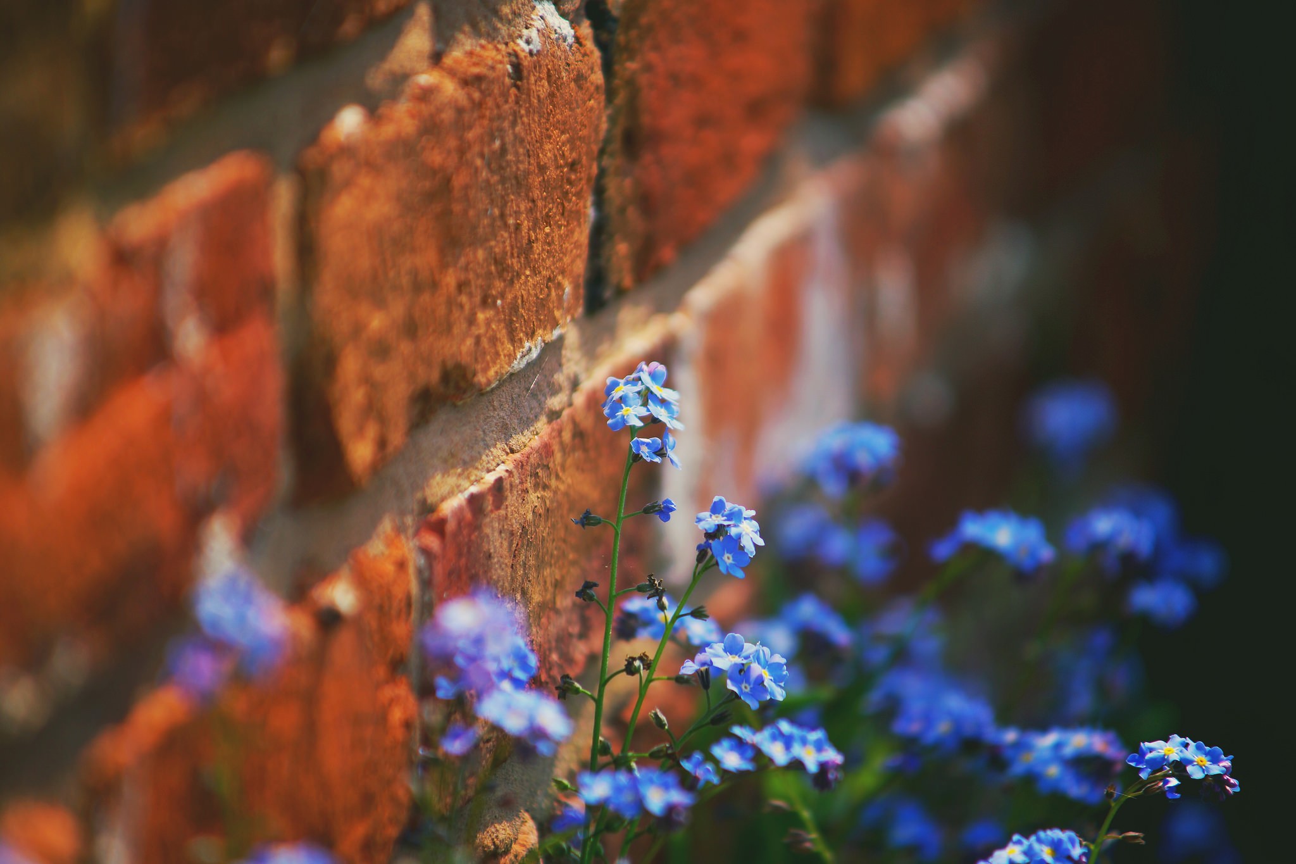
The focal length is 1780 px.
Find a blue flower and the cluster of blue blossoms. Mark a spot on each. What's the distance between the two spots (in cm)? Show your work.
Blue flower: pixel (1064, 761), depth ≈ 45.1 cm
Cluster of blue blossoms: pixel (492, 671), depth ≈ 33.9 cm
Gap across the image ≈ 14.0 cm
Depth gap = 45.1 − 33.9 = 11.2 cm
Distance = √(gap across the image² + depth gap²) = √(14.0² + 11.2²) = 17.9 cm
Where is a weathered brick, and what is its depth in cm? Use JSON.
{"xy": [446, 236], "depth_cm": 34.4}
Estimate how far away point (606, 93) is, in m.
0.392
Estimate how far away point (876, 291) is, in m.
0.580
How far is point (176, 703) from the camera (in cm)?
30.1
